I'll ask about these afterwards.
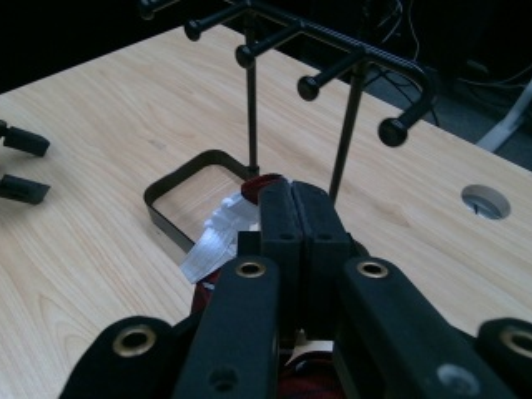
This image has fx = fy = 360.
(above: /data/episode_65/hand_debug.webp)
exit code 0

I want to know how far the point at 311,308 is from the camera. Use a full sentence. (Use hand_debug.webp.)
The distance from the camera to the point at 311,308 is 83 mm.
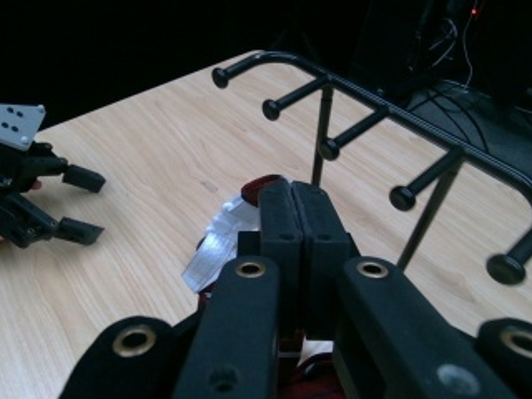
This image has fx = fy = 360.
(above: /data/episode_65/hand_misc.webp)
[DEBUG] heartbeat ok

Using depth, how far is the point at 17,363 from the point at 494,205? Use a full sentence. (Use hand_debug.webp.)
Going straight from the point at 17,363 to the point at 494,205 covers 465 mm.
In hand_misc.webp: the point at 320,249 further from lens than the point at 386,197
No
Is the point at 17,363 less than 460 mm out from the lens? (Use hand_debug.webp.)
Yes
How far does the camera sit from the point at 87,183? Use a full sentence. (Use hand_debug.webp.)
The distance from the camera to the point at 87,183 is 381 mm.
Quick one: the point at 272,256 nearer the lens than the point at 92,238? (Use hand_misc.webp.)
Yes
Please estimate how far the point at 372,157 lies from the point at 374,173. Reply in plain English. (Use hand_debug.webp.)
Straight-line distance, the point at 372,157 to the point at 374,173: 28 mm.
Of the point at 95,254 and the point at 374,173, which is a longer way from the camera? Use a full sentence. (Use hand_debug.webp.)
Between the point at 95,254 and the point at 374,173, the object deeper in the scene is the point at 374,173.
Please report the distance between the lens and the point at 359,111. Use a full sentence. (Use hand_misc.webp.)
The z-distance from the camera to the point at 359,111 is 528 mm.
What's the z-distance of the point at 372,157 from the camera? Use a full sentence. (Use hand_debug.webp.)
From where the picture was taken, the point at 372,157 is about 425 mm away.
